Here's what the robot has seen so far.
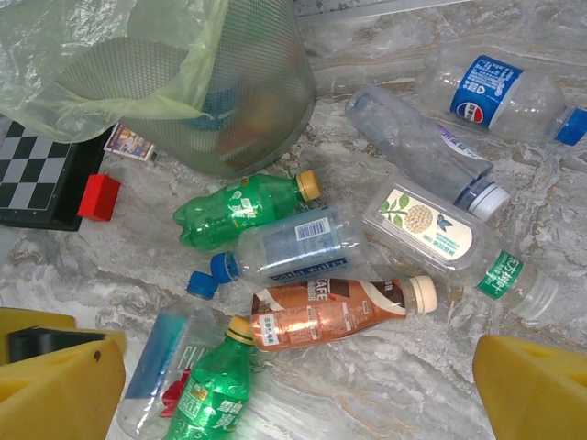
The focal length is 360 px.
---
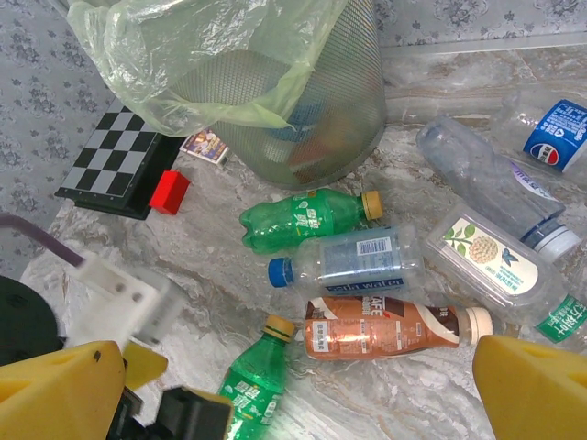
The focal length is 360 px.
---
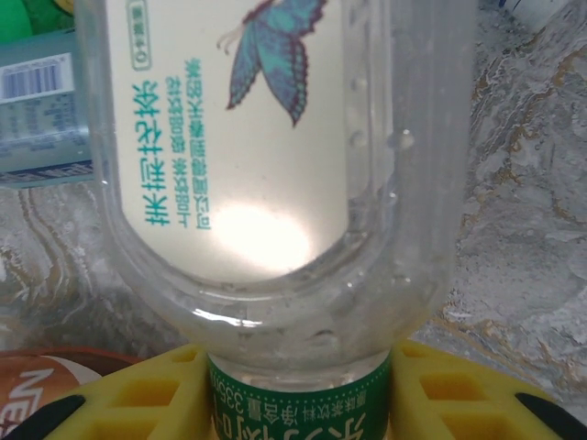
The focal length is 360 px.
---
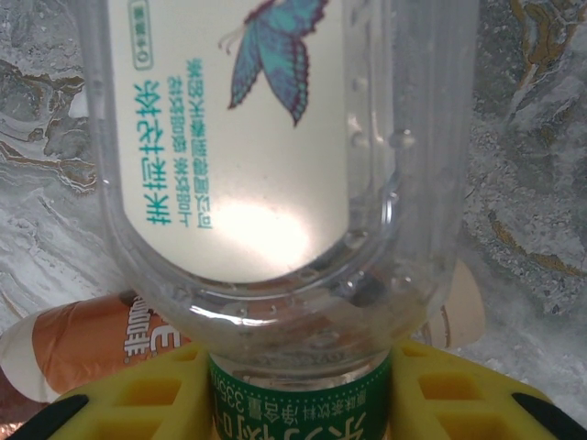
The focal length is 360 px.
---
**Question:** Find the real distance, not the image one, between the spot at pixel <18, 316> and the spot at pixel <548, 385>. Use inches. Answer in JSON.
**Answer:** {"result_in": 9.6}

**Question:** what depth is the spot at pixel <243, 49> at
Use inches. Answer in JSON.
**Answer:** {"result_in": 1.8}

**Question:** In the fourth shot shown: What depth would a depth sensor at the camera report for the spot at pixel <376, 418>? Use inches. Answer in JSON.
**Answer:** {"result_in": 2.7}

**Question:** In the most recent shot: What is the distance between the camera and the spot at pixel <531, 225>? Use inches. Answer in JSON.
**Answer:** {"result_in": 5.2}

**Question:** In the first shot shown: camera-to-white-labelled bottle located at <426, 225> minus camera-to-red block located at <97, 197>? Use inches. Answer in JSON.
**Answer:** {"result_in": -7.1}

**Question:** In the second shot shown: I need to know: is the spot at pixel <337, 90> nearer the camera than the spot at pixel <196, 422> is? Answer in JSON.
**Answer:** {"result": false}

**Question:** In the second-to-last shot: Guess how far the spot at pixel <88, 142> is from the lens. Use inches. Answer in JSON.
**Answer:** {"result_in": 5.4}

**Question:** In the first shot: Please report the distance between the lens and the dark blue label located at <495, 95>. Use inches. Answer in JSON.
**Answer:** {"result_in": 12.8}

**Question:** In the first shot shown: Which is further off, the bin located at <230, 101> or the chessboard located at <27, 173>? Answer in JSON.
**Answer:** {"result": "chessboard"}

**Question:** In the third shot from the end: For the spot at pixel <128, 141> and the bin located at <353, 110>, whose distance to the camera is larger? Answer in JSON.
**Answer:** {"result": "spot at pixel <128, 141>"}

